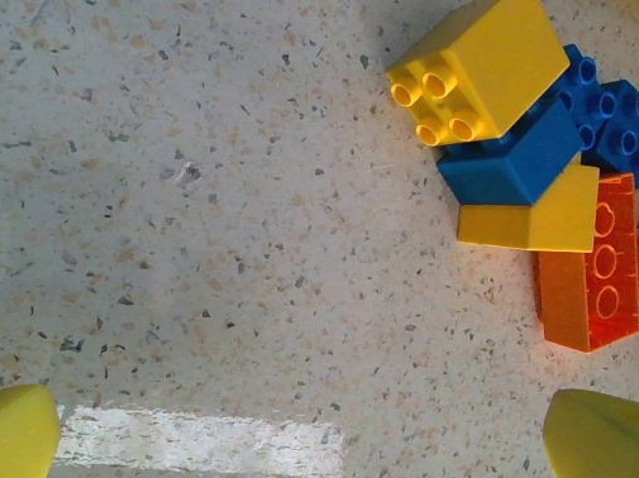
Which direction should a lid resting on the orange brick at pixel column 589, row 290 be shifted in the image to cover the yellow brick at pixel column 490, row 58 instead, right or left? left
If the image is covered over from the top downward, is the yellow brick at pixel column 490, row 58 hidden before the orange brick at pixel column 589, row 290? yes
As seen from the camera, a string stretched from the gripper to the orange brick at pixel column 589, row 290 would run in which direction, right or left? right
